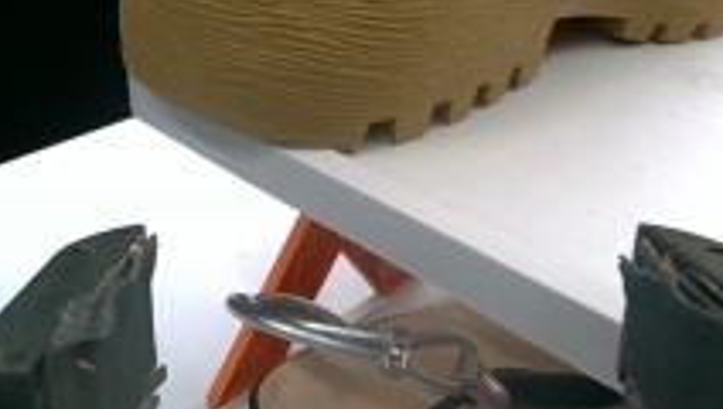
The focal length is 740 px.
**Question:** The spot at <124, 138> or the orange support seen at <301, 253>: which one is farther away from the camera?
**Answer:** The spot at <124, 138>

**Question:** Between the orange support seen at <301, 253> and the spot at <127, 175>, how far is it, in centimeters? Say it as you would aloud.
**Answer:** Twenty-two centimetres

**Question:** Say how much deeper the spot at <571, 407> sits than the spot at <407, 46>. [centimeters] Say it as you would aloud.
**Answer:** Sixteen centimetres

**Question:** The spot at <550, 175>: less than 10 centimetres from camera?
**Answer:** No

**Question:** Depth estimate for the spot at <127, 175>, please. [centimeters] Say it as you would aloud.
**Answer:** Forty-seven centimetres

